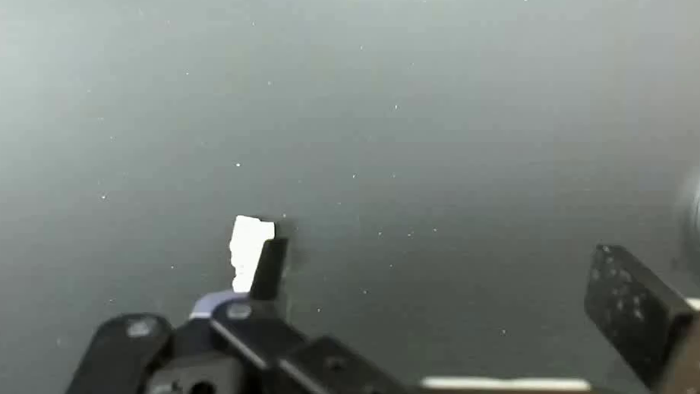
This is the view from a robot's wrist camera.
[request] the depth at pixel (x=520, y=15)?
[reply] 47.3 centimeters.
[request] How far is pixel (x=641, y=146) from where the picture was taken?
[reply] 50.3 centimeters.
[request] Camera-to-pixel (x=598, y=162) range?
[reply] 50.4 centimeters.
[request] Need to know how much deeper pixel (x=327, y=200) is than pixel (x=193, y=354).
[reply] 38.5 centimeters.
[request] How far into the scene is pixel (x=390, y=72), counting from the camera?
[reply] 47.6 centimeters.
[request] Work out how far pixel (x=17, y=49) is from the camera's viewpoint.
[reply] 45.6 centimeters.
